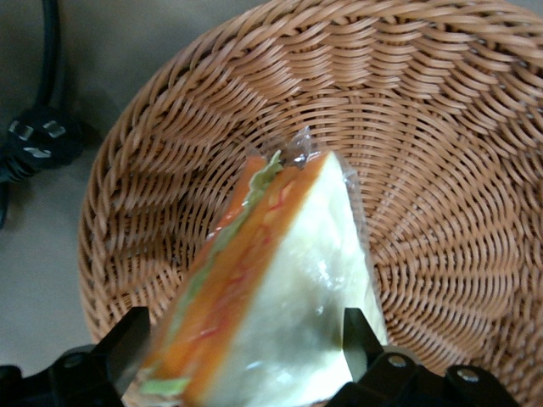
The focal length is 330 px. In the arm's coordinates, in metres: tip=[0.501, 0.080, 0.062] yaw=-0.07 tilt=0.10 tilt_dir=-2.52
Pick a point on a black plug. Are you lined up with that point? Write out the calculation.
Black plug: pixel (34, 144)
Spot straight below the gripper: (249, 313)
Offset right in the picture ≈ -0.124 m
Offset up in the picture ≈ 0.083 m
Picture right, in the arm's axes = (cos(yaw), sin(yaw)) = (cos(-0.07), sin(-0.07)) = (0.998, -0.070)
Picture up, in the arm's axes = (-sin(yaw), cos(yaw)) = (0.070, 0.998)
Move = offset right · picture right + offset up · picture up = -0.124 · (0.998, -0.070) + 0.083 · (0.070, 0.998) = (-0.118, 0.092) m
Goal = tip + move = (0.501, 0.080) + (-0.118, 0.092) = (0.383, 0.172) m
Length of the move = √((-0.118)² + 0.092²) = 0.150 m
Lined up (within 0.02 m)? 0.150 ≥ 0.02, so no
